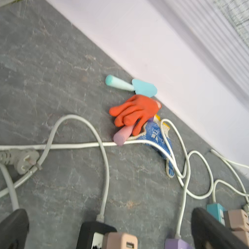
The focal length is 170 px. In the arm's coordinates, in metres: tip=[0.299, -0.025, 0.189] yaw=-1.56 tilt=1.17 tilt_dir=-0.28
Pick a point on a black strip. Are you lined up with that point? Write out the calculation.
Black strip: pixel (86, 247)
Where the gripper would land, going straight down: (26, 237)
Gap right in the image ≈ 0.073 m
Gap up in the image ≈ -0.011 m
Image right, in the arm's axes = (cos(yaw), sin(yaw)) = (cos(-1.56), sin(-1.56)) = (0.011, -1.000)
Image up, in the arm's axes = (-sin(yaw), cos(yaw)) = (1.000, 0.011)
Move = gap right × image right + gap up × image up = 0.073 × (0.011, -1.000) + (-0.011) × (1.000, 0.011) = (-0.010, -0.073) m
New position = tip + move = (0.299, -0.025) + (-0.010, -0.073) = (0.289, -0.098) m
Length of the move = √((-0.010)² + (-0.073)²) = 0.074 m
Lined up (within 0.02 m)? 0.074 ≥ 0.02, so no
